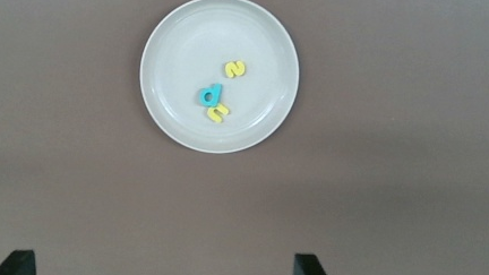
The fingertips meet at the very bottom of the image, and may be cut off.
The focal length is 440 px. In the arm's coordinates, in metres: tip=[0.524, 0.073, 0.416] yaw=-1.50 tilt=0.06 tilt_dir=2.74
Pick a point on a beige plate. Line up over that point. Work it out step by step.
Beige plate: at (185, 51)
Spot straight below the gripper: (195, 95)
Offset right in the image ≈ -0.012 m
Offset up in the image ≈ 0.057 m
Image right, in the arm's axes = (cos(yaw), sin(yaw)) = (cos(-1.50), sin(-1.50)) = (0.071, -0.997)
Image up, in the arm's axes = (-sin(yaw), cos(yaw)) = (0.997, 0.071)
Move = offset right · image right + offset up · image up = -0.012 · (0.071, -0.997) + 0.057 · (0.997, 0.071) = (0.056, 0.016) m
Target = tip + move = (0.524, 0.073) + (0.056, 0.016) = (0.580, 0.089) m
Length of the move = √(0.056² + 0.016²) = 0.058 m
Lined up before moving (within 0.02 m)? 0.058 ≥ 0.02, so no
